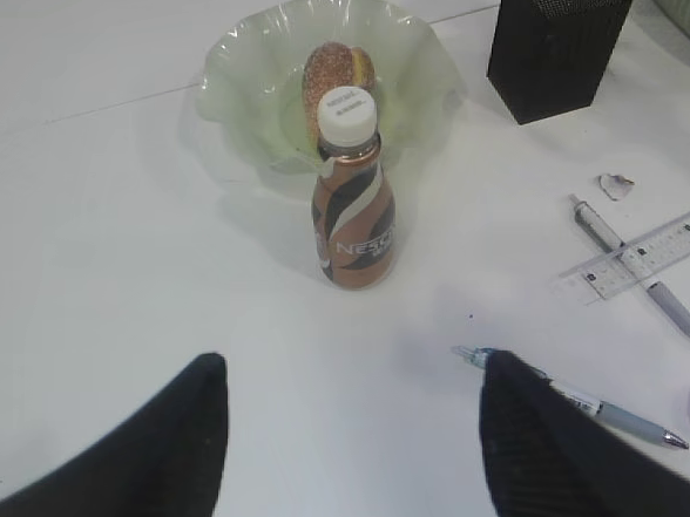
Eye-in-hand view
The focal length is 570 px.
Operator: In the approach direction, what's the distance between the fingertips and the bottle?
[a] 14 inches
[b] 9 inches
Robot: [b] 9 inches
Operator: In the approach direction, what's the distance between the fingertips and the pen at (604, 412)?
[a] 12 inches
[b] 8 inches
Robot: [b] 8 inches
Operator: In the approach direction, what's the distance between the fingertips and the bread?
[a] 9 inches
[b] 5 inches
[c] 3 inches
[d] 16 inches
Robot: [d] 16 inches
Operator: Which way should you move, and how far in each direction, so you point directly at the pen at (604, 412)?
[a] right 6 inches and down 6 inches
[b] left 6 inches and down 6 inches
[c] left 6 inches and up 6 inches
[d] right 6 inches and up 6 inches
Robot: [a] right 6 inches and down 6 inches
Operator: Say whether the bread is left of the gripper.
[a] Yes
[b] No
Robot: [a] Yes
